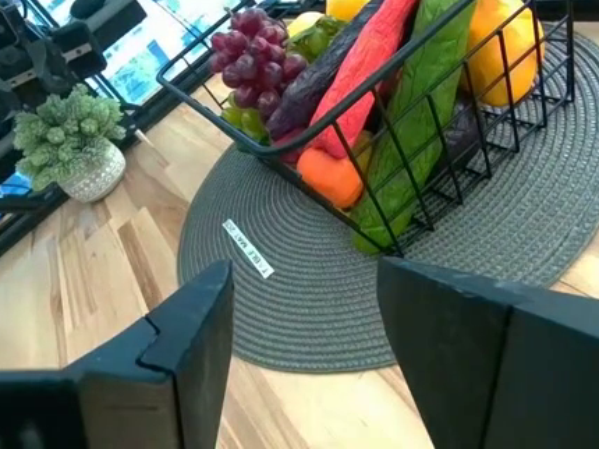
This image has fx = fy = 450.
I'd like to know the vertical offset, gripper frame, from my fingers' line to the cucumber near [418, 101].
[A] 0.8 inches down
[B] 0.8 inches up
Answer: [B]
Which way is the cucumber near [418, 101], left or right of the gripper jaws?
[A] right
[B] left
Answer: [A]
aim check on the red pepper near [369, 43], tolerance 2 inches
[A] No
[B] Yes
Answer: [A]
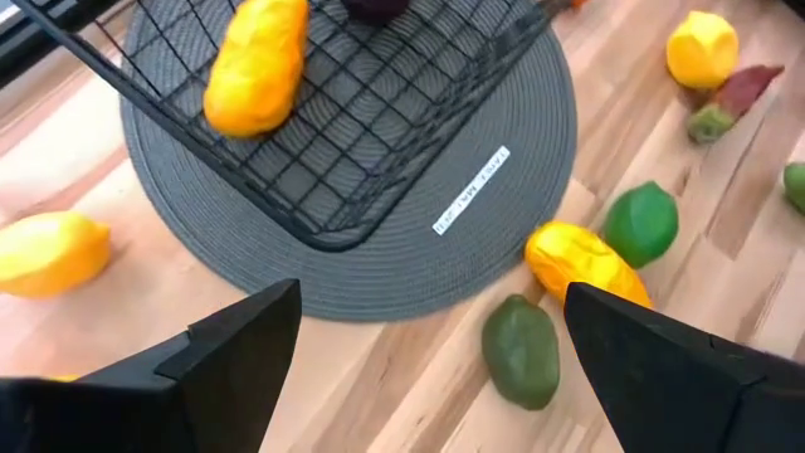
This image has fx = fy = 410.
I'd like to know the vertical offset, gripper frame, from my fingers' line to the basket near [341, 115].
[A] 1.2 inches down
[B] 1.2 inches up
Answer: [B]
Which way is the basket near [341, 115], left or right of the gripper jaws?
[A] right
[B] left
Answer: [B]
